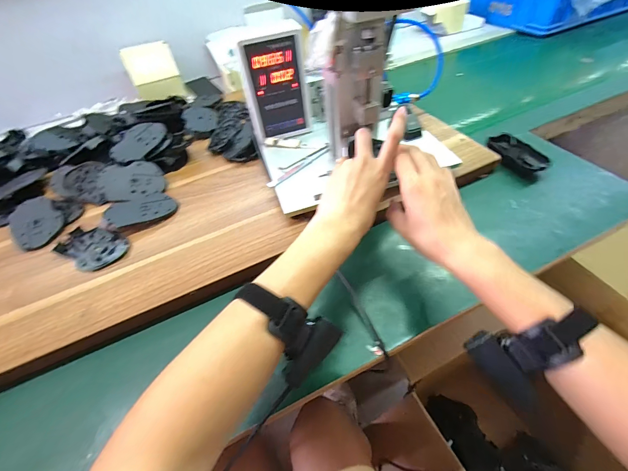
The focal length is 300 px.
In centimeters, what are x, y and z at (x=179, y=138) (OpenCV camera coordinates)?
(-27.6, -19.9, 60.8)

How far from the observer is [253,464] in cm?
43.5

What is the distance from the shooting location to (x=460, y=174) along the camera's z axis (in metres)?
0.518

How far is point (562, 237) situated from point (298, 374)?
1.443 feet

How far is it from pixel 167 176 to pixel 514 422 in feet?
3.768

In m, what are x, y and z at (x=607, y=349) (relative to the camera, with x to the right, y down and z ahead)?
(0.226, 0.087, 0.227)

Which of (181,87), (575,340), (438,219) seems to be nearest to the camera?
(575,340)

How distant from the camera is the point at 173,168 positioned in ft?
1.908

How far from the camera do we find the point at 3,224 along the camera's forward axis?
20.40 inches

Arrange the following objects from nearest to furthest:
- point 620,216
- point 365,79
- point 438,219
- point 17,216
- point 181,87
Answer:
point 438,219 → point 365,79 → point 620,216 → point 17,216 → point 181,87

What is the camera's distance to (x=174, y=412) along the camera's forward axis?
199mm

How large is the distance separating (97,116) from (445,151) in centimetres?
84.2

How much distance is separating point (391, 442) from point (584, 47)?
5.256 ft

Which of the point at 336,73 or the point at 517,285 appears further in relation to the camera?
the point at 336,73

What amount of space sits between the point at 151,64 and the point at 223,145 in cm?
45.7

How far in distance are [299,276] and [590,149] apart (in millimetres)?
1410

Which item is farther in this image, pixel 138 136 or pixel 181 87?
pixel 181 87

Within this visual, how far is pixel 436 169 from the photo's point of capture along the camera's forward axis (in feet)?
1.138

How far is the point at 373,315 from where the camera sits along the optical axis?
38.4 cm

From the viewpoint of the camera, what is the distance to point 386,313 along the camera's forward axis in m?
0.387

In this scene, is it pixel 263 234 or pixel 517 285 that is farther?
pixel 263 234

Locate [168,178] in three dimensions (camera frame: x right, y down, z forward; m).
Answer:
(-0.281, -0.110, 0.569)

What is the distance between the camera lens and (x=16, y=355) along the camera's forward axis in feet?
1.174
